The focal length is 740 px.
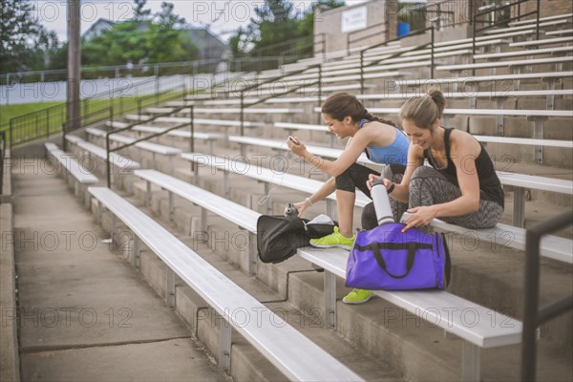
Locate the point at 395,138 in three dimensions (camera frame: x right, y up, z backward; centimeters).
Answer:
(55, 26, -373)

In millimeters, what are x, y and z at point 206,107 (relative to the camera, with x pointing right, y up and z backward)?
(-1549, 1624, -14297)

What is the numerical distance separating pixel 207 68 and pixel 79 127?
16524 mm

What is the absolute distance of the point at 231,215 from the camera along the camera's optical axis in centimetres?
468

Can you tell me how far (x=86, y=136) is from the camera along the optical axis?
16312mm

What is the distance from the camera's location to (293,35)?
115 feet

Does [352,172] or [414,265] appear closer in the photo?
[414,265]

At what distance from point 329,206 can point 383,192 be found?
1.46 m

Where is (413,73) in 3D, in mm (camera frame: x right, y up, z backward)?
(1776, 1643, -10250)

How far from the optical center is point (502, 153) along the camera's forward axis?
5707mm

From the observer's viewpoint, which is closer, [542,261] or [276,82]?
[542,261]

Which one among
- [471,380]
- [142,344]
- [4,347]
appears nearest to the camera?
[471,380]

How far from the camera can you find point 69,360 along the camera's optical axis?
3.79 m

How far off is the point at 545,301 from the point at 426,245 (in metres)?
0.55

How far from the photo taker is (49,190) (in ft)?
34.7

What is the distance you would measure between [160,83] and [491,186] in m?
23.6

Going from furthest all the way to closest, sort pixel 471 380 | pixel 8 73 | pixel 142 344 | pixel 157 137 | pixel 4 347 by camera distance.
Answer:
pixel 8 73, pixel 157 137, pixel 142 344, pixel 4 347, pixel 471 380

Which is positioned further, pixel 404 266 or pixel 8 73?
pixel 8 73

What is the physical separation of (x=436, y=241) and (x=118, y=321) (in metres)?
2.31

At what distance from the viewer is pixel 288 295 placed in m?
4.18

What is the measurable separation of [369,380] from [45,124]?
20668 millimetres

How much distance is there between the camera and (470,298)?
11.0 feet

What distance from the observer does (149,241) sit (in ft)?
15.9
